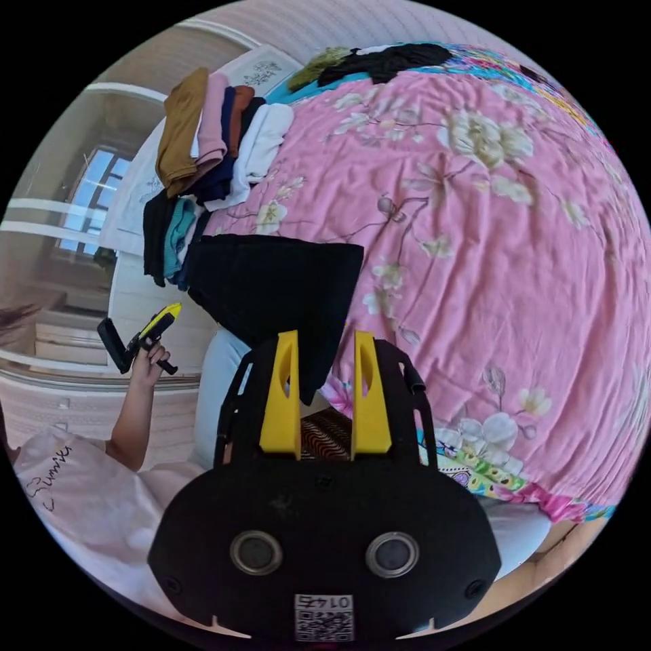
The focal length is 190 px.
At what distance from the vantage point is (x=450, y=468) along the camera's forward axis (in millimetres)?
158

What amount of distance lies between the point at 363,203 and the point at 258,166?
32.5cm

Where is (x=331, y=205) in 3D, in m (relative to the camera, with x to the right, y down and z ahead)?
(0.006, -0.176, 0.229)

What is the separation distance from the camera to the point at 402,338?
0.17 metres

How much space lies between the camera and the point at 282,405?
7.2 centimetres

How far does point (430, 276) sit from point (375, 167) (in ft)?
0.60

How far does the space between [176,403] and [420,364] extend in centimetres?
160.3

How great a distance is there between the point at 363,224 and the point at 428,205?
0.08 m

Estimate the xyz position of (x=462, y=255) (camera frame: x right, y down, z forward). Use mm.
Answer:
(126, -72, 143)

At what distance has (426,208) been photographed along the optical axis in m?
0.16

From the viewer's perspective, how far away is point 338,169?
0.23 meters

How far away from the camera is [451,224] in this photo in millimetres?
147

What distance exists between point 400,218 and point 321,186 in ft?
0.49

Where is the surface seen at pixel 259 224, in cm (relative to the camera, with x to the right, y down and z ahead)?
(-12.7, -20.3, 31.1)

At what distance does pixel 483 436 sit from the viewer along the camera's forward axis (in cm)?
12.2

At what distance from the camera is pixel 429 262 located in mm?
160

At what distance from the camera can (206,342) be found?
132.0 centimetres

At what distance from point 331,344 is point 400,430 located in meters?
0.15

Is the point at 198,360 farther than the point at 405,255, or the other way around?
the point at 198,360

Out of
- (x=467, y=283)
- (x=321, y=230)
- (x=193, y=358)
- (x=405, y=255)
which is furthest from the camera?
(x=193, y=358)

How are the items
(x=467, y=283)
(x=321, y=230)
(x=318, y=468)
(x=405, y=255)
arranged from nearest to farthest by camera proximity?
(x=318, y=468)
(x=467, y=283)
(x=405, y=255)
(x=321, y=230)

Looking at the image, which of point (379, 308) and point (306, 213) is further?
point (306, 213)

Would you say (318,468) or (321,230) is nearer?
(318,468)
